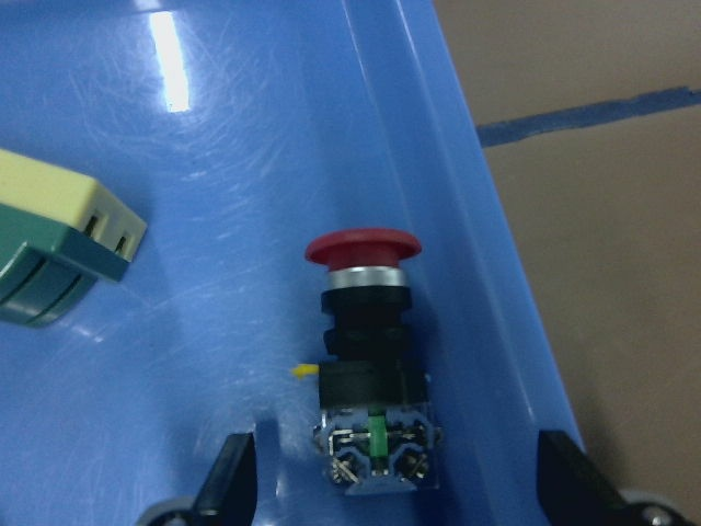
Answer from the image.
1. Can you estimate how far the surface at (128,221) is from the surface at (574,449)?
About 15.2 centimetres.
2. Estimate how far from the lens the surface at (34,461) is.
About 16.4 centimetres.
3. What is the distance between the camera and the surface at (433,500)?
About 16.9 centimetres.
4. Say the depth of the surface at (302,396).
About 17.5 centimetres.
5. The surface at (307,53) closer than the surface at (574,449)?
No.
6. Find the real distance, not the image one, between the surface at (307,53) and the surface at (146,333).
About 12.8 centimetres.
7. Guess how far the surface at (146,333) is from the lens.
About 17.7 centimetres.
8. Find the distance between the surface at (128,221) and the camera.
About 17.1 centimetres.
